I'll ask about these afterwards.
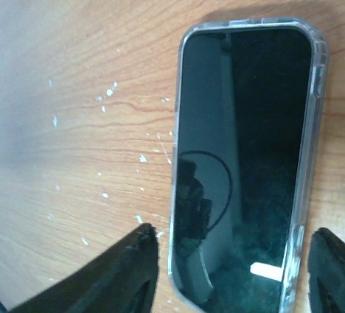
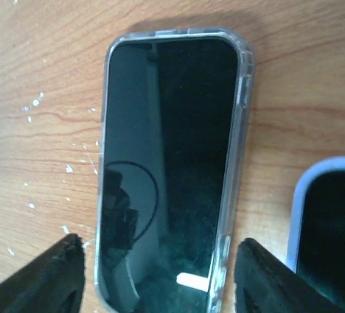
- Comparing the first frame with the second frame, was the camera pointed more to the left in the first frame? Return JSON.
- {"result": "yes"}
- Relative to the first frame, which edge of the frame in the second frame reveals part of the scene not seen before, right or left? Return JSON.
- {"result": "right"}
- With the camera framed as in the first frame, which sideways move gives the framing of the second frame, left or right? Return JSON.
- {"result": "right"}
